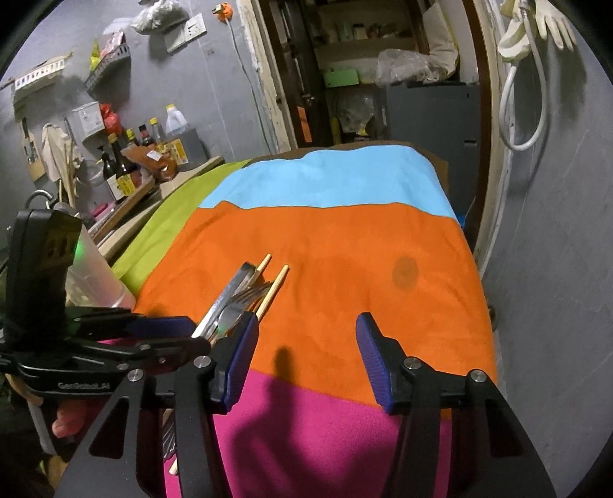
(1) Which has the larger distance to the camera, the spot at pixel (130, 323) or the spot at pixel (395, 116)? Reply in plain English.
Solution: The spot at pixel (395, 116) is the farther one.
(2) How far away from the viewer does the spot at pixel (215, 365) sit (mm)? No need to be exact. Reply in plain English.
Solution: The depth is 73 millimeters.
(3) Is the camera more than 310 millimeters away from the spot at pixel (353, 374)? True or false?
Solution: false
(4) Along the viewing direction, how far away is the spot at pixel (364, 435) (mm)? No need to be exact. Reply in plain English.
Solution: It's roughly 92 millimeters from the lens.
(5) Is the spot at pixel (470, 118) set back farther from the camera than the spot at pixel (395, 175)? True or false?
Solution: true
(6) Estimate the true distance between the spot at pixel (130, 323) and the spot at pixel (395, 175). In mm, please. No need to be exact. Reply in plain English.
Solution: Somewhere around 331 millimeters.
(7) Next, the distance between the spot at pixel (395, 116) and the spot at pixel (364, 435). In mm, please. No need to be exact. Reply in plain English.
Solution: roughly 1058 millimeters
